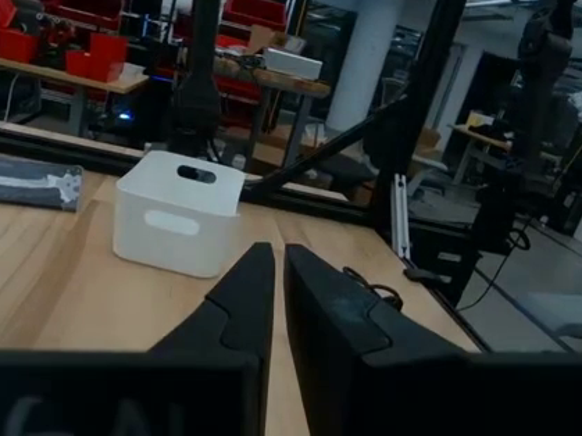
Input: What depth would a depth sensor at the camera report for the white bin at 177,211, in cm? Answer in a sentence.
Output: From where the picture was taken, the white bin at 177,211 is about 50.9 cm away.
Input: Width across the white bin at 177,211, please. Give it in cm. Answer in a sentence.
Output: Width-wise, the white bin at 177,211 comes in at 13.5 cm.
